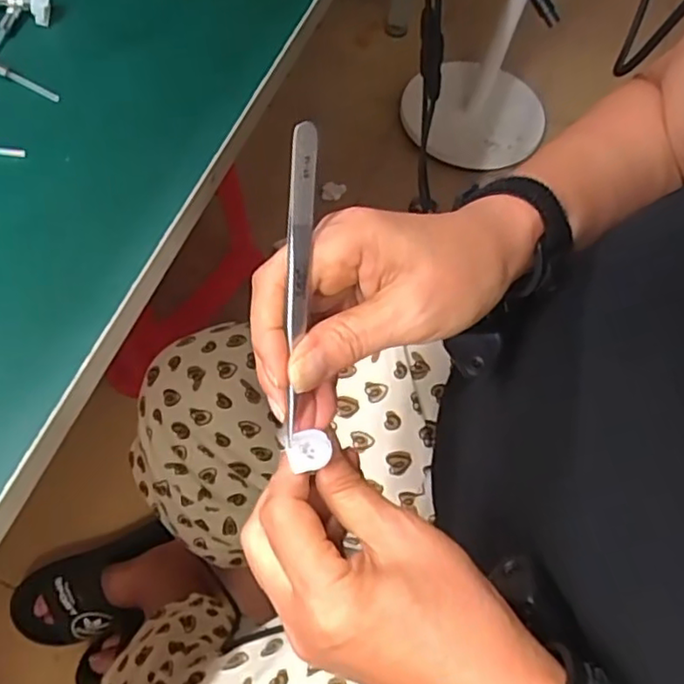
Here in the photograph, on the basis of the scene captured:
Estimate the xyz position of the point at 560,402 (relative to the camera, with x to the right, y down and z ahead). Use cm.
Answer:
(10.5, 2.8, 31.8)

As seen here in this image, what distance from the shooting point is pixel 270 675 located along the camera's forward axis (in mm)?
455

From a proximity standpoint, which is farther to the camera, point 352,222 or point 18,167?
point 18,167

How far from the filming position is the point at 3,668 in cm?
81.7

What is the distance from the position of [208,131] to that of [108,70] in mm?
69

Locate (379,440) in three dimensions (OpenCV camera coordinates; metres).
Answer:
(0.028, 0.074, 0.500)

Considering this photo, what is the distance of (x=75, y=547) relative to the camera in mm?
886

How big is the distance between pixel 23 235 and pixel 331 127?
3.277 feet

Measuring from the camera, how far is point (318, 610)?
234mm

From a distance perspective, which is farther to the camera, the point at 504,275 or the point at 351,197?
the point at 351,197

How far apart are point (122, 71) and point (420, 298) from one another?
8.30 inches

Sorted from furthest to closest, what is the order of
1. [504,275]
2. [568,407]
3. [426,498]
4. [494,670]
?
[426,498] > [568,407] > [504,275] > [494,670]

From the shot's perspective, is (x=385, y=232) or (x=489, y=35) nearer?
(x=385, y=232)

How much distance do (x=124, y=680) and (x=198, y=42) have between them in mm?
522

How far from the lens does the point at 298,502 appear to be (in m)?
0.26

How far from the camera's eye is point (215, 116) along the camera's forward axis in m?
0.32

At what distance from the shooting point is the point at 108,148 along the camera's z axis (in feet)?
1.02

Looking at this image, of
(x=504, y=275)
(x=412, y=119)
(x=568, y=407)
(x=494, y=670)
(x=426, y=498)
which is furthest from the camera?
(x=412, y=119)

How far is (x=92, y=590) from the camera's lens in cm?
79.8

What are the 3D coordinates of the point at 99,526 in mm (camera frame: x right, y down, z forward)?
(-348, 261, 903)

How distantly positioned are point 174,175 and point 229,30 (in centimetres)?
10.5

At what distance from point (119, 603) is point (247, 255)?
0.57 meters

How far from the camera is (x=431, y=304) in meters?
0.26
